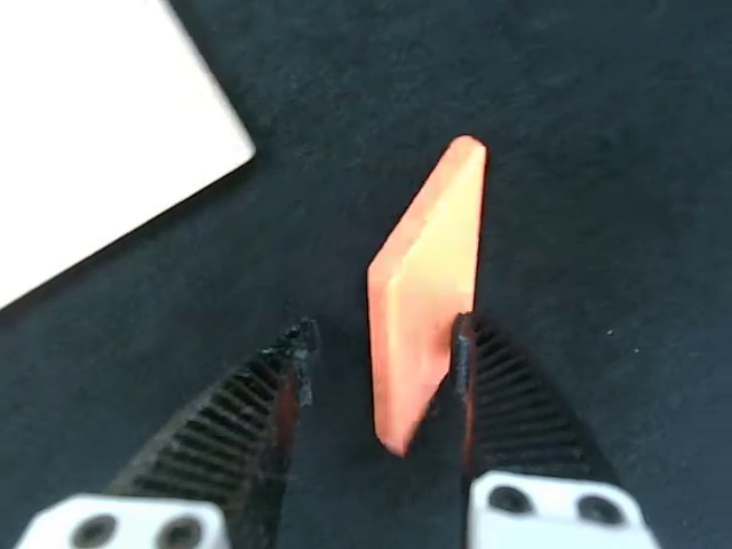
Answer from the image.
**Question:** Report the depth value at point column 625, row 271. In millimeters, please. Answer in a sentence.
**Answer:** The estimated depth of point column 625, row 271 from the camera is 131 mm.

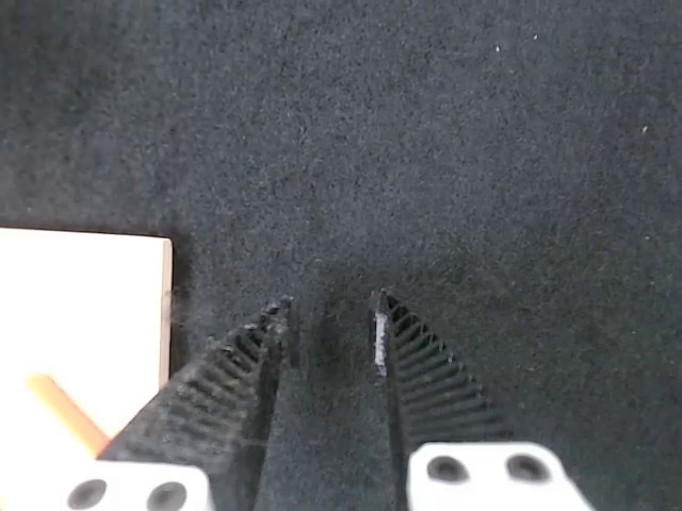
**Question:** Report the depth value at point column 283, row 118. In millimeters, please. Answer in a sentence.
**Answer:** The estimated depth of point column 283, row 118 from the camera is 135 mm.

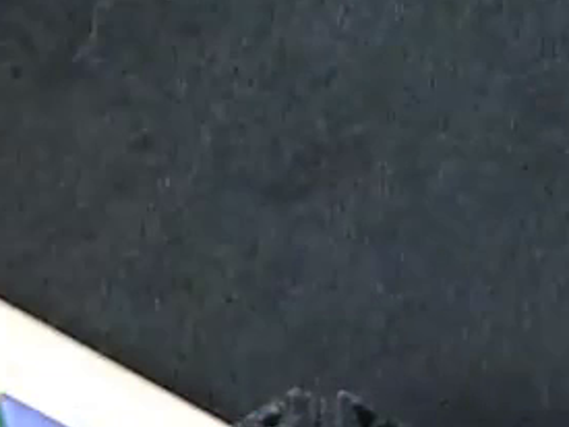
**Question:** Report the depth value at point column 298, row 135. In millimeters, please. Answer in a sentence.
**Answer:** The estimated depth of point column 298, row 135 from the camera is 159 mm.

